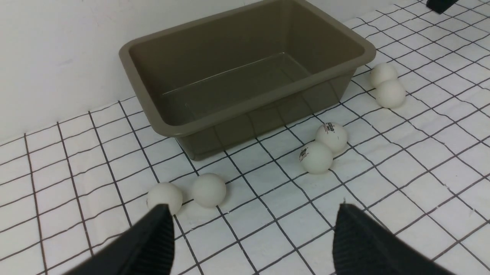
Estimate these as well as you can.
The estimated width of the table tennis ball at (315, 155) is 3.8 centimetres.
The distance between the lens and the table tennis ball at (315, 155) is 40.6 centimetres.
